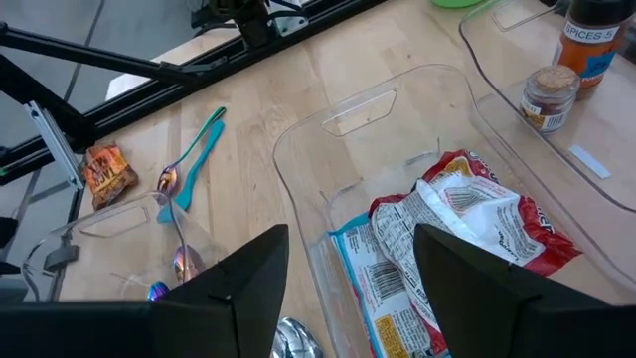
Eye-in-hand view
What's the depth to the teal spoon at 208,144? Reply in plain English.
I'd say 18.5 inches.
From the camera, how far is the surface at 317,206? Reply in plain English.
14.2 inches, roughly.
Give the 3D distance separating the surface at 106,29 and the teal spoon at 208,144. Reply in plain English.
Approximately 140.5 inches.
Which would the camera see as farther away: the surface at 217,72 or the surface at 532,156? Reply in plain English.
The farther one is the surface at 217,72.
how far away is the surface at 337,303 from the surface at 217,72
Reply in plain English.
Roughly 17.0 inches.
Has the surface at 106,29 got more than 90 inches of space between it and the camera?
Yes.
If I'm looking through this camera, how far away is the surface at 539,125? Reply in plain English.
About 12.0 inches.
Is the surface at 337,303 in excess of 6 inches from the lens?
Yes.
